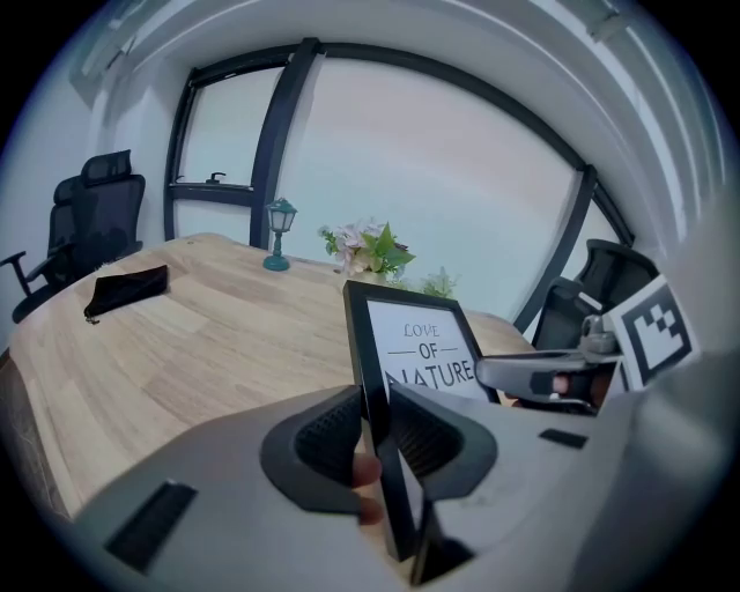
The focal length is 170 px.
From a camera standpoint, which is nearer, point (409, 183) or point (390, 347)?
point (390, 347)

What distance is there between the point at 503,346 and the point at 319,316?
51.8 cm

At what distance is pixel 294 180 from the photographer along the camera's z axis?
0.72 m

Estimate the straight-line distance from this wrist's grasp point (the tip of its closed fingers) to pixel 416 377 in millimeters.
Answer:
34

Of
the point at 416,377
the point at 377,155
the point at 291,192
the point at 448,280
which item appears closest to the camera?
the point at 416,377

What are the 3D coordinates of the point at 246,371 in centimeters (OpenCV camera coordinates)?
(-16.2, 9.5, 18.3)

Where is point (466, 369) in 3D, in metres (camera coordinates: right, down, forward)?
(0.090, 0.070, 0.151)

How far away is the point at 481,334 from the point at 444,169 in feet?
2.39

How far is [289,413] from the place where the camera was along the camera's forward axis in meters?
0.07

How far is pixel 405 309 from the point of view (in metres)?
0.15

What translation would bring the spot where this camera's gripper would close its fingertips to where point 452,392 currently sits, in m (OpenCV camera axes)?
(0.061, 0.030, 0.023)

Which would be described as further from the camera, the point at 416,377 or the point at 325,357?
the point at 325,357

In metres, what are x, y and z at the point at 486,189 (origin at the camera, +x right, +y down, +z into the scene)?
(0.548, -0.529, 0.678)

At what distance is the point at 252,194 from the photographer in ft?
2.20

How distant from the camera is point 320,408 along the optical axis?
7.3cm

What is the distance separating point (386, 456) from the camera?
91 millimetres

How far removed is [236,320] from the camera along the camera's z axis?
24.6cm

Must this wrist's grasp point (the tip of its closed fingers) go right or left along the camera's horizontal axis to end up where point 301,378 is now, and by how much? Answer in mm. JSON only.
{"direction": "left", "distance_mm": 103}

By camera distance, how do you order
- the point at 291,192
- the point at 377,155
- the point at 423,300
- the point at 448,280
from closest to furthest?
the point at 423,300 < the point at 448,280 < the point at 377,155 < the point at 291,192

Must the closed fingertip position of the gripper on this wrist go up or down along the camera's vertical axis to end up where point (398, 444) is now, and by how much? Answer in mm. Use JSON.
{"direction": "down", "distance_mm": 41}

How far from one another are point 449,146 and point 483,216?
0.38m

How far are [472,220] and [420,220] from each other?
0.27 metres

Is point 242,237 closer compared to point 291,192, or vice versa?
point 291,192

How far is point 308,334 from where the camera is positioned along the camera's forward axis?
276 mm

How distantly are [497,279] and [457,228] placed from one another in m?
0.40

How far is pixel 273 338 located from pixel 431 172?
875 millimetres

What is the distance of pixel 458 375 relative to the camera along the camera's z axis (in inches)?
5.67
